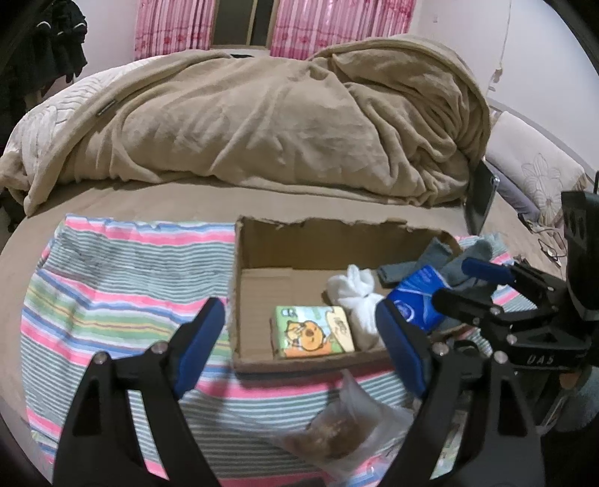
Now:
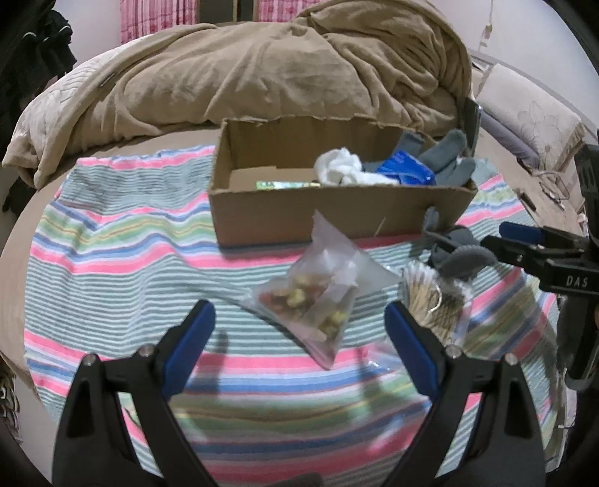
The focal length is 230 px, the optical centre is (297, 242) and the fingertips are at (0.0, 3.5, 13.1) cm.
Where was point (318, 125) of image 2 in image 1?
[344, 229]
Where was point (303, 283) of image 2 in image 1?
[326, 435]
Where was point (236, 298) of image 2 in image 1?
[256, 432]
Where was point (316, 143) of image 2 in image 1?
[339, 244]
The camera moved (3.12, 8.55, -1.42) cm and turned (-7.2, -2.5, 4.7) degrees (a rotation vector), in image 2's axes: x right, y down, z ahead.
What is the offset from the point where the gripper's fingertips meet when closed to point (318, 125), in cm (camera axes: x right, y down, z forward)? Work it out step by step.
Match in image 1: (344, 229)
Lens distortion: too large to triangulate
Depth by eye: about 23.2 cm
Right of the camera: about 2.2 cm
Down from the camera: about -13.0 cm
Offset = (right, down, depth) - fingertips = (2.2, -13.0, 23.2) - (0.0, 3.5, 13.1) = (2.2, -16.5, 10.1) cm
Between the fingers? no
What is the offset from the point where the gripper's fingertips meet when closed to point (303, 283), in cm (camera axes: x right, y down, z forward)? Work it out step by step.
Match in image 1: (326, 435)
Lens distortion: too large to triangulate
Depth by eye: about 12.6 cm
Right of the camera = (x - centre x) * depth / focal length = (303 - 297) * 12.6 / 230 = 0.3 cm
Down from the camera = (y - centre y) * depth / focal length = (283 - 242) * 12.6 / 230 = 2.2 cm
Offset = (right, down, depth) - fingertips = (0.3, 2.2, 12.6) - (0.0, 3.5, 13.1) = (0.3, -1.3, -0.5) cm
Between the fingers? maybe
